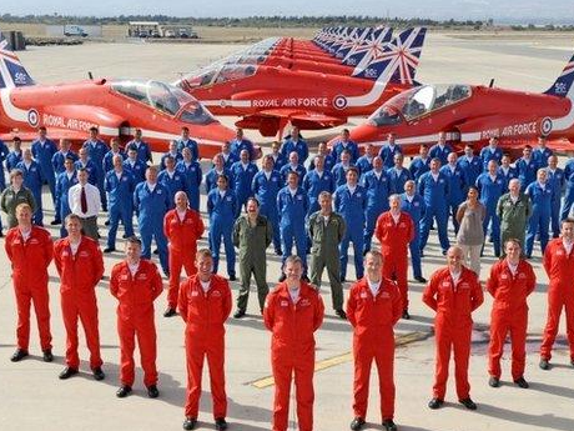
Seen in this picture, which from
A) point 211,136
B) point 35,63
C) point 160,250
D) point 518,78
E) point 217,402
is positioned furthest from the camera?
point 35,63

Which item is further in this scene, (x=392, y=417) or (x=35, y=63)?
(x=35, y=63)

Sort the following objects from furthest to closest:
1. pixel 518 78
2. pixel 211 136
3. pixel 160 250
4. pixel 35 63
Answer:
1. pixel 35 63
2. pixel 518 78
3. pixel 211 136
4. pixel 160 250

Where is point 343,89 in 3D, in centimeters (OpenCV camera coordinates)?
(155, -343, 2274)

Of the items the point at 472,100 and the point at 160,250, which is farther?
the point at 472,100

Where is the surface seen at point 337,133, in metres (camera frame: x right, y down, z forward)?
(1.61, -2.62, 26.62)

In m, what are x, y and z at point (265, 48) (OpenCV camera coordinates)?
(-1.28, -9.81, 49.04)

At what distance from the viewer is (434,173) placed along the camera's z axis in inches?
474

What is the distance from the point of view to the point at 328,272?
31.1 ft

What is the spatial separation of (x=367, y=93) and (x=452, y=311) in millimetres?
16377

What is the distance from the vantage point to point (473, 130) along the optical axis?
56.9 ft

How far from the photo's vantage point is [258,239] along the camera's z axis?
9.35 metres

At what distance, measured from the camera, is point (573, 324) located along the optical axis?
8.03 metres

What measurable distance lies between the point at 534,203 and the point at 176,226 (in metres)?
5.43

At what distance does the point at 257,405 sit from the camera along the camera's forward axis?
7259 millimetres

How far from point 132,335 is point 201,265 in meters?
1.06

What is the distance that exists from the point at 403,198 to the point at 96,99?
8894 mm

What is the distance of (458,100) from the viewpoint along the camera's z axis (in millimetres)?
17432

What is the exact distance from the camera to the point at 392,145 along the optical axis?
14.3m

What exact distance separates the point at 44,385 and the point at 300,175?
5.61 metres

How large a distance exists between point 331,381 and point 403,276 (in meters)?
2.20

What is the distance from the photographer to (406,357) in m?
8.34
